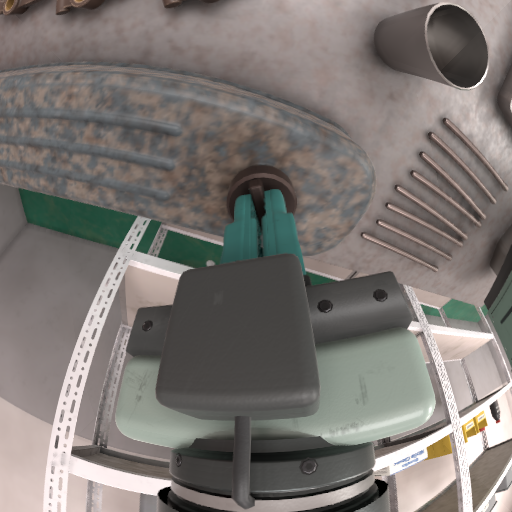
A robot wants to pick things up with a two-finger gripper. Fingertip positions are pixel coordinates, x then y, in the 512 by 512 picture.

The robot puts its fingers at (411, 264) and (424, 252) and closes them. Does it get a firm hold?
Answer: Yes

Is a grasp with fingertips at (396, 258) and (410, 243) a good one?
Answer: Yes

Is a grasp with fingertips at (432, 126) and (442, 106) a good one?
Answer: No

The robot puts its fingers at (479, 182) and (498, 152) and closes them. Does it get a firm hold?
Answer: No

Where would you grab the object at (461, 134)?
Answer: [[475, 167], [486, 149]]

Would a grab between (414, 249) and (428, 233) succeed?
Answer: Yes

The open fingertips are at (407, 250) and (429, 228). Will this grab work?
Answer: No

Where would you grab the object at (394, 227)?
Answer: [[413, 247], [426, 233]]

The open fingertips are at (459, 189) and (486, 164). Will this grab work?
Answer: No

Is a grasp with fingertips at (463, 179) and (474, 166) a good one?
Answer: Yes

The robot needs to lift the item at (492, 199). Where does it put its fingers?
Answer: [[462, 180], [473, 162]]

